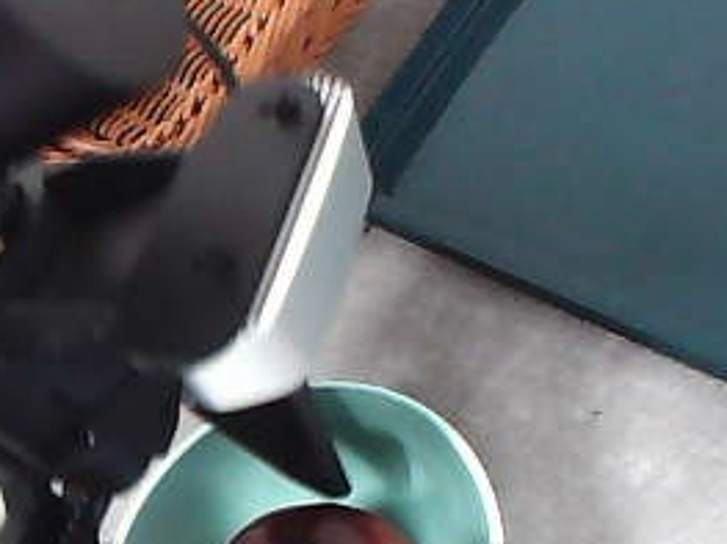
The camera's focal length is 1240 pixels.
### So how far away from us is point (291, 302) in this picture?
22.7 cm.

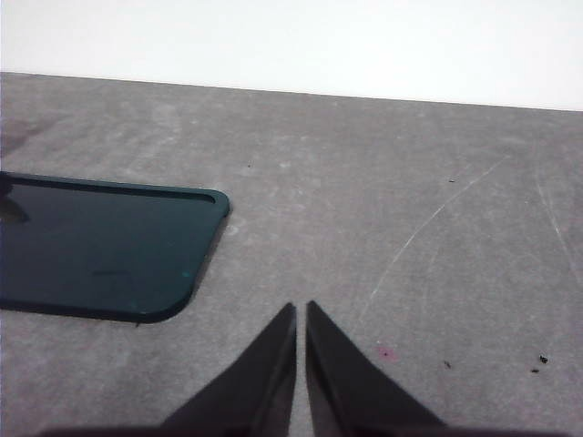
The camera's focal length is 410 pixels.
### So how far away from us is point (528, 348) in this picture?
26.3 cm.

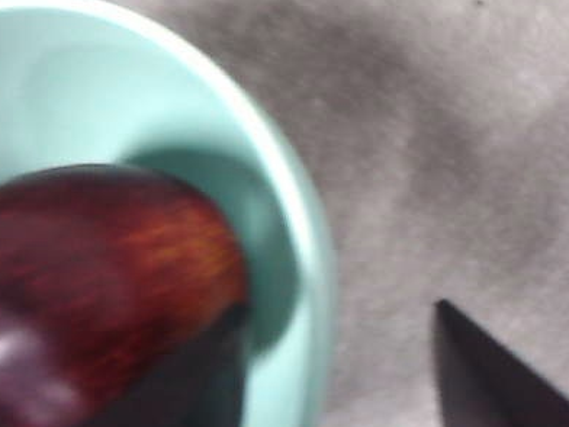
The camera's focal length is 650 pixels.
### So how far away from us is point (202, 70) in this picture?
10.8 cm.

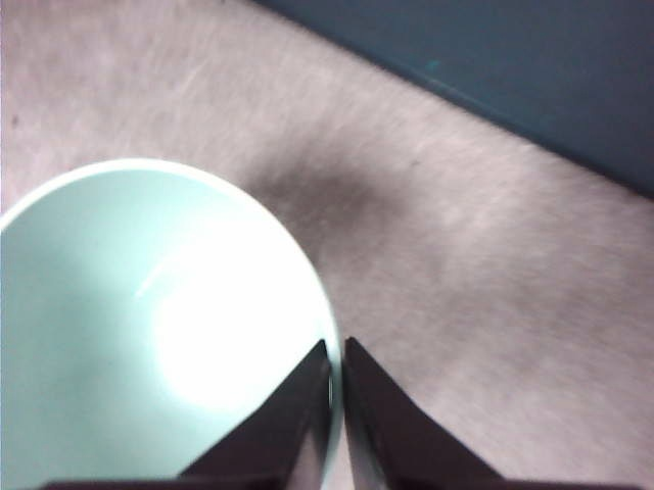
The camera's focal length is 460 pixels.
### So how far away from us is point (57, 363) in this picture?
15.7 cm.

